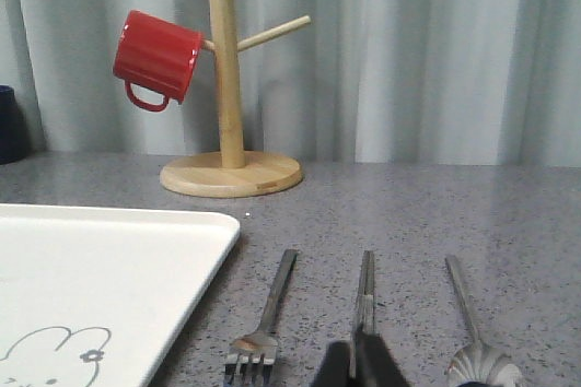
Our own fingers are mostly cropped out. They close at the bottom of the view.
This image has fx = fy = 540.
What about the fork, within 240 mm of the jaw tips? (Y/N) Y
